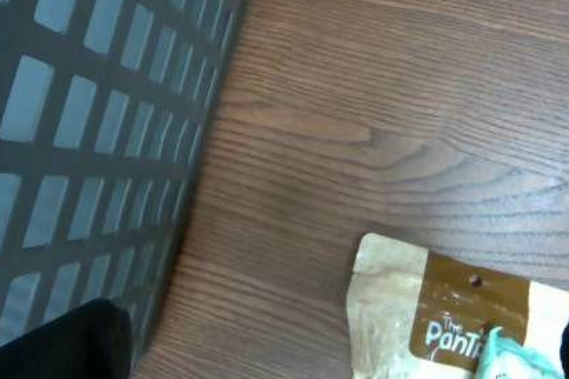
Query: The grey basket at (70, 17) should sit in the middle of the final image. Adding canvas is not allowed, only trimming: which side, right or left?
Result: Right
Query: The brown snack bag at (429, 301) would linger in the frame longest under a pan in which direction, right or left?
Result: Right
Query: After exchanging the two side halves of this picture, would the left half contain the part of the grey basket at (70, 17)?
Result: No
